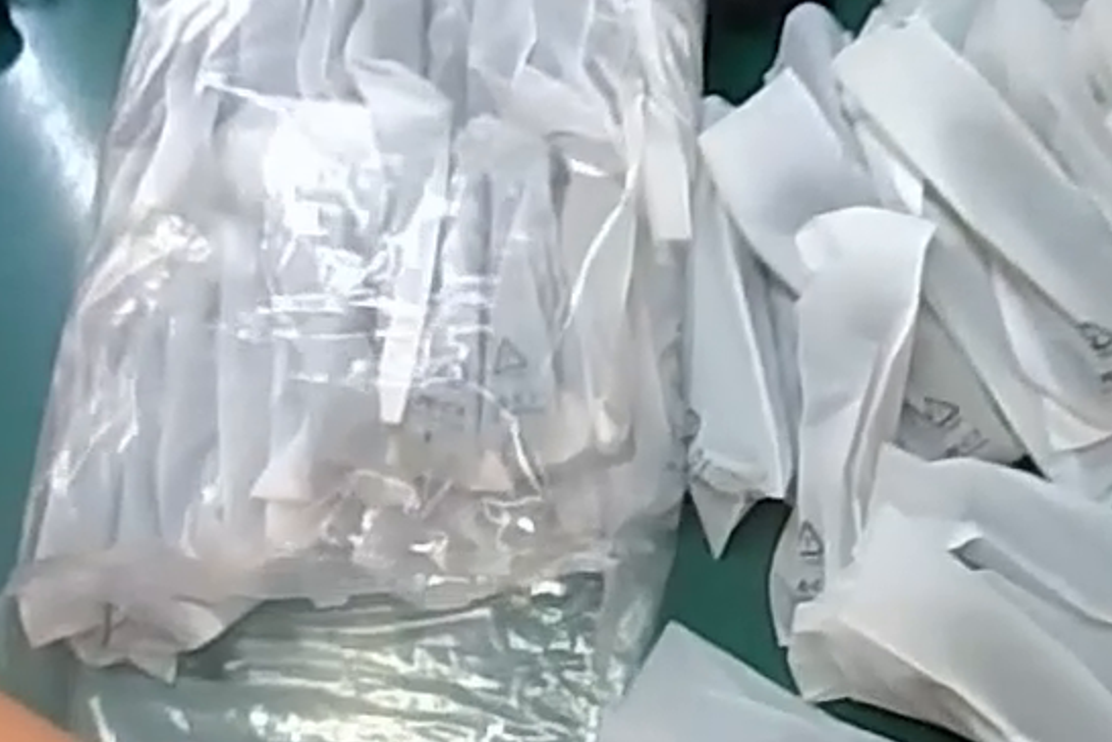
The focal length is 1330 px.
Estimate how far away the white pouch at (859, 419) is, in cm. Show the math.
Opposite edges: (866, 207), (804, 599)
Physical size ≈ 12.4 cm
Apparent size = √((866 - 804)² + (599 - 207)²) = 397 px
Depth = focal length × physical size / apparent size = 1330 × 12.4 / 397 = 41.5 cm
